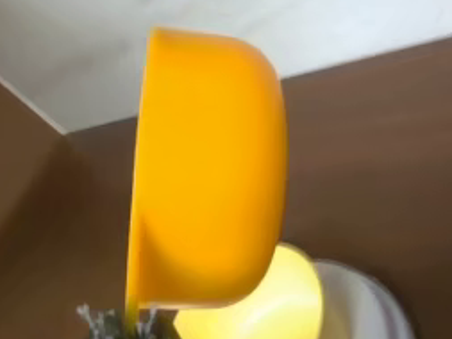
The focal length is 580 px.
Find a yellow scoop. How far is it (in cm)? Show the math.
Position in the image: (208, 200)
Endpoints: (199, 305), (220, 37)
Span in the image = √((220 - 199)² + (305 - 37)²) = 269 px
Physical span ≈ 5.2 cm
Depth = focal length × physical span / span in the image = 580 × 5.2 / 269 = 11.2 cm
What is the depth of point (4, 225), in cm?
107.4
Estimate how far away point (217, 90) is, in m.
0.11
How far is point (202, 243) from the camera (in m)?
0.10
